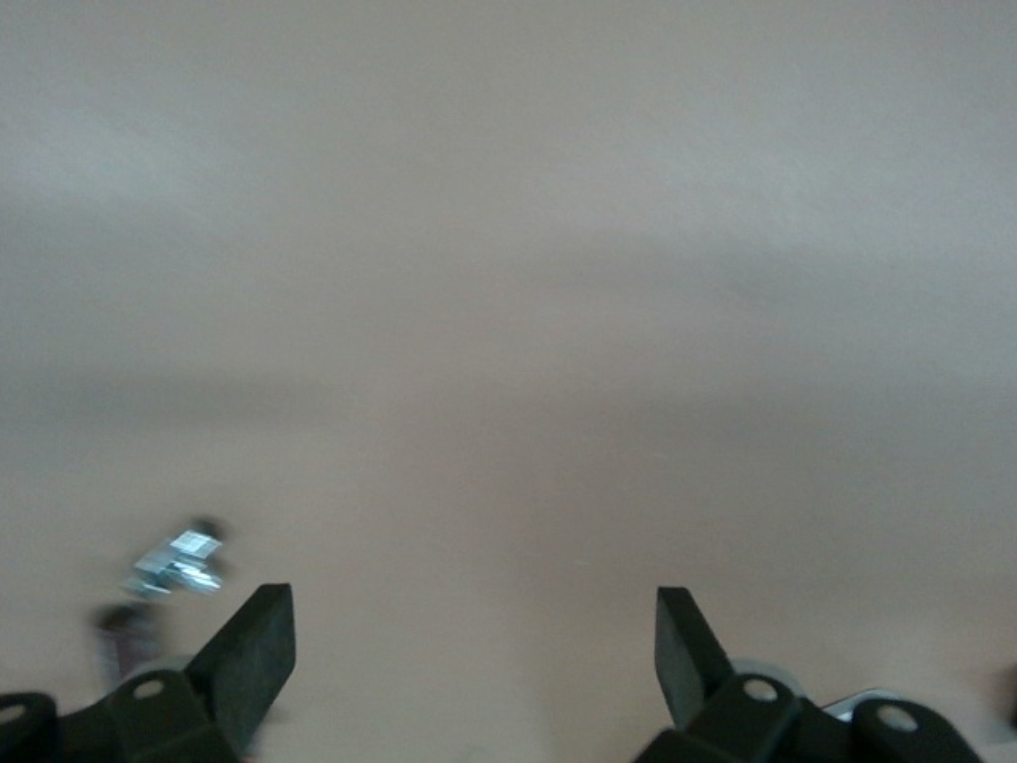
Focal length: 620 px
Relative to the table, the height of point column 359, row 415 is 0mm.
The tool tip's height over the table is 239mm.
